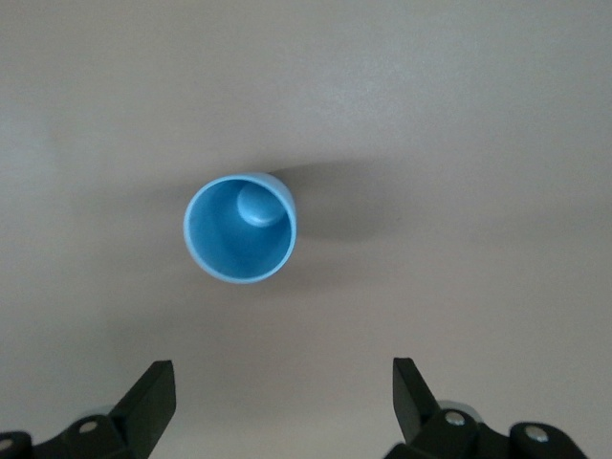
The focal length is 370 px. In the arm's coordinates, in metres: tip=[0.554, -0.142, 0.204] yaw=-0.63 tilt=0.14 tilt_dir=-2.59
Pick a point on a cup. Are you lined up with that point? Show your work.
Cup: pixel (241, 222)
Where the gripper would land: (306, 239)
Gap right in the picture ~ -0.062 m
Gap up in the picture ~ 0.019 m
Picture right, in the arm's axes = (cos(yaw), sin(yaw)) = (cos(-0.63), sin(-0.63)) = (0.808, -0.589)
Picture up, in the arm's axes = (-sin(yaw), cos(yaw)) = (0.589, 0.808)
Move = gap right * picture right + gap up * picture up = -0.062 * (0.808, -0.589) + 0.019 * (0.589, 0.808) = (-0.039, 0.052) m
Goal = tip + move = (0.554, -0.142) + (-0.039, 0.052) = (0.515, -0.090) m
Length of the move = sqrt((-0.039)**2 + 0.052**2) = 0.065 m
Lined up (within 0.02 m)? 0.065 >= 0.02, so no
